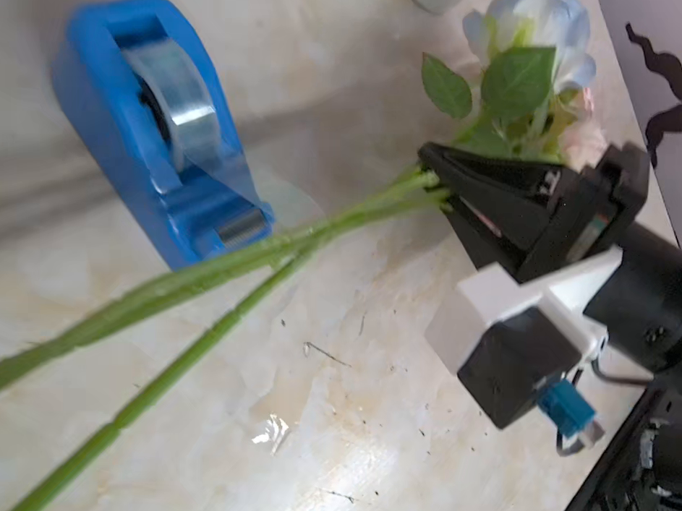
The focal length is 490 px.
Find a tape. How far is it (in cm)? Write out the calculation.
Pixel: (177, 94)
Endpoints: (155, 116), (208, 93)
Span in the image = sqrt((208 - 155)**2 + (116 - 93)**2) = 58 px
Real span ~ 2.4 cm
Depth = focal length * real span / span in the image = 490 * 2.4 / 58 = 20.3 cm
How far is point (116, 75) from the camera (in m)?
0.20
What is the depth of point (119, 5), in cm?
20.6
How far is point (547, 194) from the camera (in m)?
0.25
